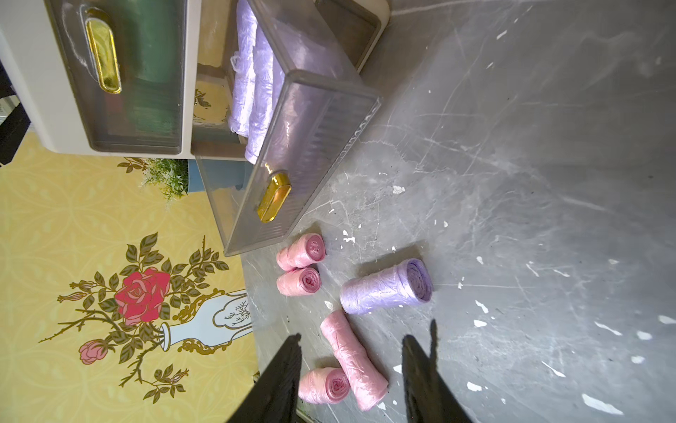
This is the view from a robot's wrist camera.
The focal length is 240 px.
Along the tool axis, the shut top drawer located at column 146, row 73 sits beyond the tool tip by 14.6 centimeters.
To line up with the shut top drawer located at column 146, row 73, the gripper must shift left.
